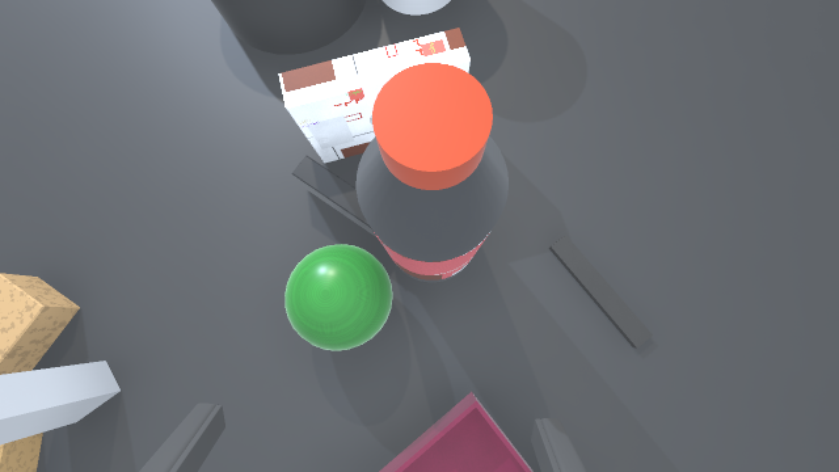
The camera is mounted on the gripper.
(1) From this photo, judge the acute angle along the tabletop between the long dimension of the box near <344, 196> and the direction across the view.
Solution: 35 degrees.
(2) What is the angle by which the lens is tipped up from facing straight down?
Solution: 13 degrees.
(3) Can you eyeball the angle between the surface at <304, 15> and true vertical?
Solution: 0 degrees.
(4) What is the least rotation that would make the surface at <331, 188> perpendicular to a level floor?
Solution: 89 degrees.
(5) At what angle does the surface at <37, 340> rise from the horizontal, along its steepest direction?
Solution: 90 degrees.
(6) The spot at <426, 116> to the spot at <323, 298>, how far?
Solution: 11 cm.
